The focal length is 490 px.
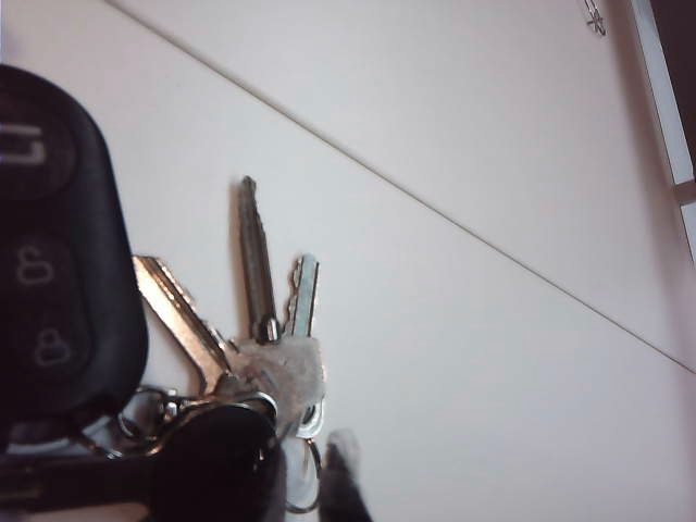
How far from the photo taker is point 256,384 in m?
0.113

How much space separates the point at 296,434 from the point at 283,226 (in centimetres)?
5.5

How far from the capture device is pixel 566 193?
289 millimetres

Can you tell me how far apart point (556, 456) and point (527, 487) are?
0.090 ft

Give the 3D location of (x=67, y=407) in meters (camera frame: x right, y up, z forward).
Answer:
(-0.049, -0.025, 0.085)

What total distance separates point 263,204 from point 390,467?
8.2 centimetres

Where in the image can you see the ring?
[306, 480]

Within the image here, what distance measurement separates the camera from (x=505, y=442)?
0.183 m

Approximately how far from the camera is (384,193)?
17.2 centimetres

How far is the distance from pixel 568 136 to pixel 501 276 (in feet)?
0.501

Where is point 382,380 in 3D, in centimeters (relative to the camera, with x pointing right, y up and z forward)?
(0.8, -3.6, 14.8)

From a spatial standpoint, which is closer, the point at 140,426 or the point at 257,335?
the point at 140,426

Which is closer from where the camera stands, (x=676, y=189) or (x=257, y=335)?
(x=257, y=335)

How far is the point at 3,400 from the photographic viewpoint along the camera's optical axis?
0.261ft

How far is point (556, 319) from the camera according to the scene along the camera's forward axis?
0.780ft

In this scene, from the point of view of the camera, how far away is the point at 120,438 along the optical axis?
93mm

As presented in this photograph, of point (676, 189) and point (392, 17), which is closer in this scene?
point (392, 17)

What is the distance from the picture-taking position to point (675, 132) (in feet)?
1.781
